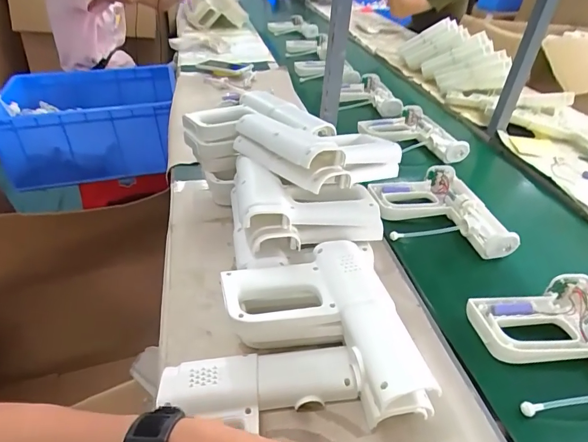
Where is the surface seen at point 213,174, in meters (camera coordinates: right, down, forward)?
(-0.138, -0.079, 0.690)

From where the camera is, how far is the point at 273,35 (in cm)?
187.8

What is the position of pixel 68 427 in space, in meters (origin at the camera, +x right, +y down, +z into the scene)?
(-0.178, 0.163, 0.319)

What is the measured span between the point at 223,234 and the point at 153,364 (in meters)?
0.218

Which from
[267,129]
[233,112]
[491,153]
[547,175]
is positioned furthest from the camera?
[491,153]

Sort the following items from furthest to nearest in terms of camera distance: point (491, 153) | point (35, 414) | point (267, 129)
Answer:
point (491, 153)
point (267, 129)
point (35, 414)

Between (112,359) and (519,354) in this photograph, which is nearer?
(519,354)

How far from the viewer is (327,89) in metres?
0.817

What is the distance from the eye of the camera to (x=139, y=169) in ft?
4.311

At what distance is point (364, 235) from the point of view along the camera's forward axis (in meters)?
0.543

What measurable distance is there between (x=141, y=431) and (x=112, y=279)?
99.2 cm

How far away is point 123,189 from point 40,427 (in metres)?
1.139

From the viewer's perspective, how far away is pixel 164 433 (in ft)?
0.960

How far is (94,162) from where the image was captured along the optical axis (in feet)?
4.110

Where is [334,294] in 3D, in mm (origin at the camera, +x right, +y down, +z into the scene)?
(46, 83, 459)

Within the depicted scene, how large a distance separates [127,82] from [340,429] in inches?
60.08

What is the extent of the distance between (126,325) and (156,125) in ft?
2.062

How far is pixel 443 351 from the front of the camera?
0.486m

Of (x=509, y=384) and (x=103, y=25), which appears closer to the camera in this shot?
(x=509, y=384)

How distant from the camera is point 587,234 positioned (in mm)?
735

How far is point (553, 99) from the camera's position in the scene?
1.014 m

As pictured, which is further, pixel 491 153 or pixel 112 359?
pixel 112 359

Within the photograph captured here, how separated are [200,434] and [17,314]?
43.19 inches
